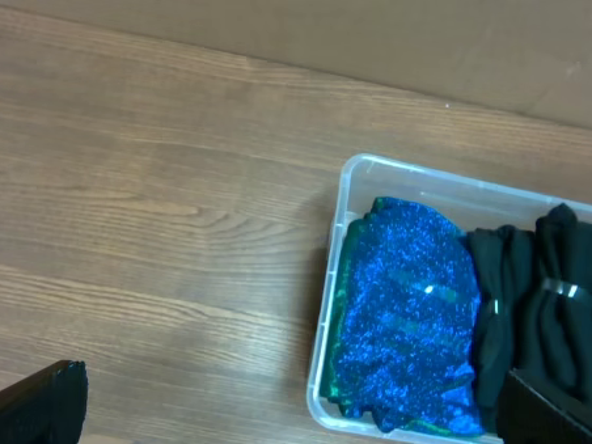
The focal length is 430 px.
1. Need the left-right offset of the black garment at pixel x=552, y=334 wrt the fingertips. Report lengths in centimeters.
Right: 26 centimeters
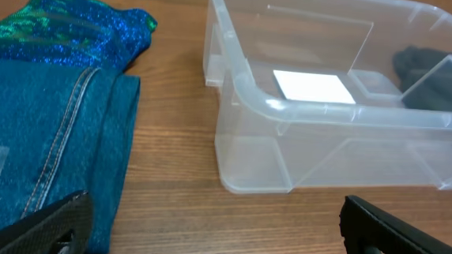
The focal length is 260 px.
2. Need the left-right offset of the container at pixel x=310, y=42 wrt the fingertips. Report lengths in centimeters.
Right: 16 centimeters
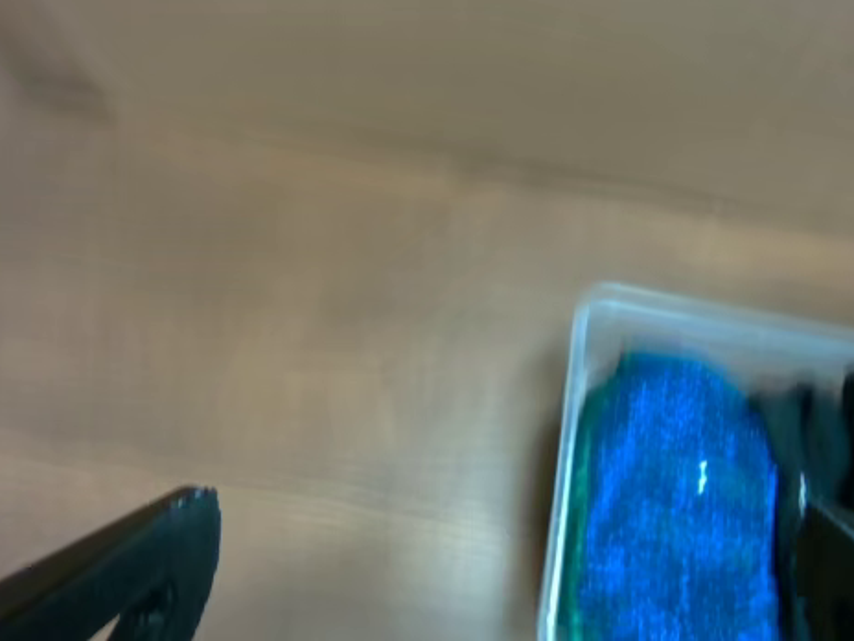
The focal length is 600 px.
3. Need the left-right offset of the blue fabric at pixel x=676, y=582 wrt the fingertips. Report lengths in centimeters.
Right: 11 centimeters
